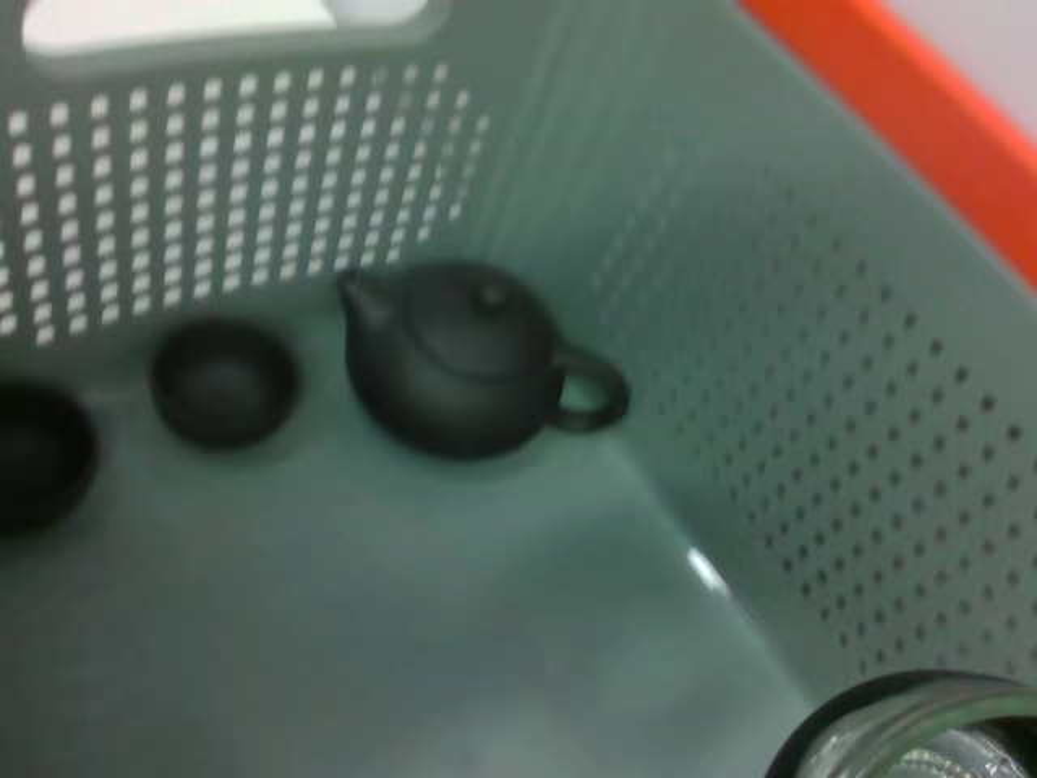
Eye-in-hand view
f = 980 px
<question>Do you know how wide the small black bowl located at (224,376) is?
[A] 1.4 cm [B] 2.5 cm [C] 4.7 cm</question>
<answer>C</answer>
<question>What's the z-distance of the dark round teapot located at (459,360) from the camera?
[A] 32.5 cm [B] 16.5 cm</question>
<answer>A</answer>
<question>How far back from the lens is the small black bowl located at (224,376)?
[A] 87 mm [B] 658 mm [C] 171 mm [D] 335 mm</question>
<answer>D</answer>
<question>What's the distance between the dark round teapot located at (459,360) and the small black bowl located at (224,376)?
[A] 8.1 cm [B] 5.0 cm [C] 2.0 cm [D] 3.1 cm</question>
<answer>A</answer>
